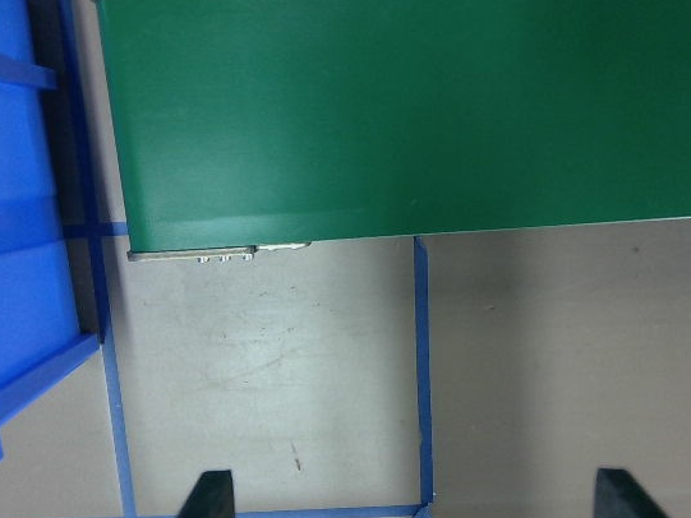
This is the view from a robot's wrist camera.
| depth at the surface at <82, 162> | 44 cm |
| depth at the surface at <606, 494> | 13 cm |
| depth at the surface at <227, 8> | 36 cm |
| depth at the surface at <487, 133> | 36 cm |
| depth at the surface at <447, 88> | 36 cm |
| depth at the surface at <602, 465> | 47 cm |
